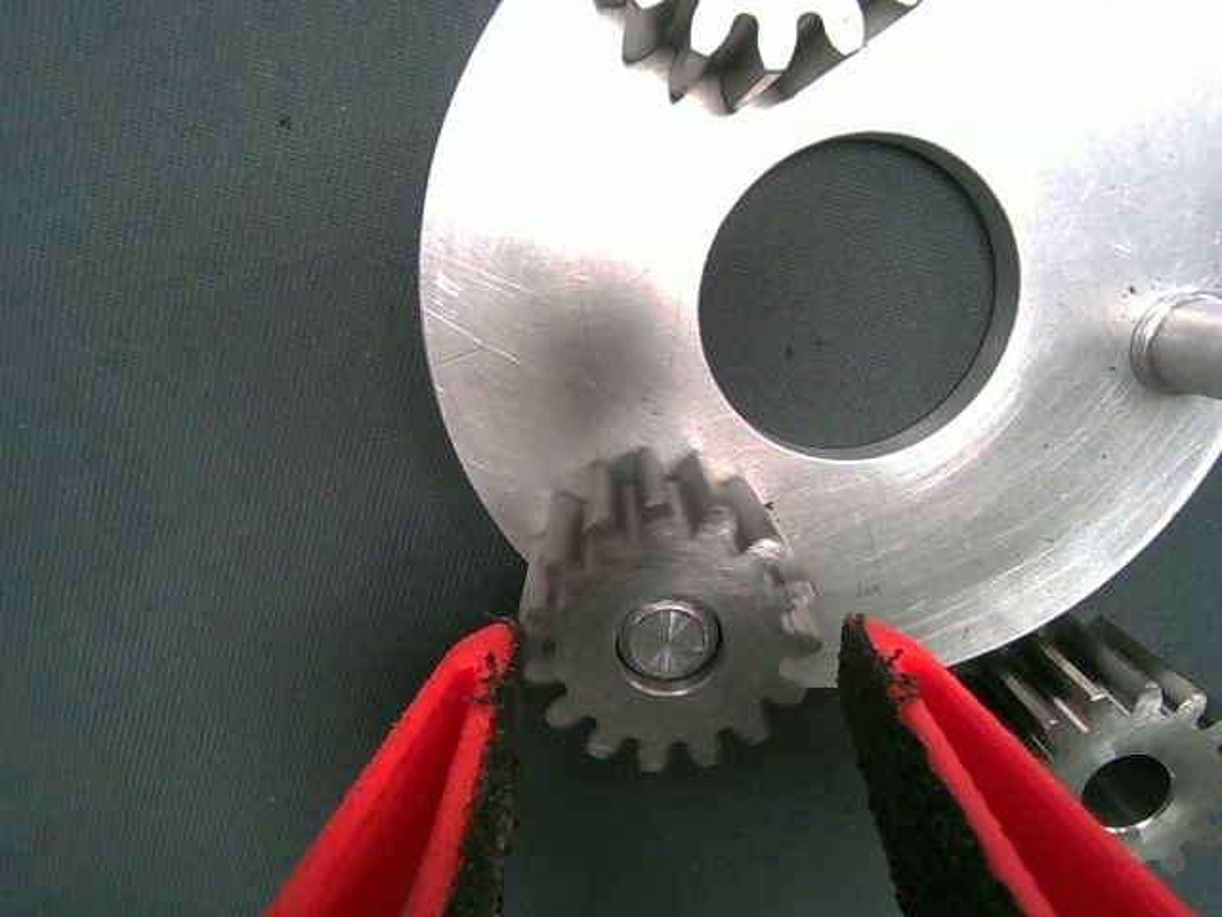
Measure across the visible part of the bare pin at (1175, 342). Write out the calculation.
Actual size ≈ 1.6 cm
Edges: (1175, 295), (1175, 394)
Size in the image = 394 - 295 = 99 px
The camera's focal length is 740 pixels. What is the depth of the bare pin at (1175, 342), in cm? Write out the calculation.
Distance = focal length * actual size / size in the image = 740 * 1.6 / 99 = 12.0 cm
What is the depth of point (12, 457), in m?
0.125
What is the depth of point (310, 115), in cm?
11.1
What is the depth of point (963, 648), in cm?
13.2
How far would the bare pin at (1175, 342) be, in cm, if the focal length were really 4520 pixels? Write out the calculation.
Distance = focal length * actual size / size in the image = 4520 * 1.6 / 99 = 73.1 cm
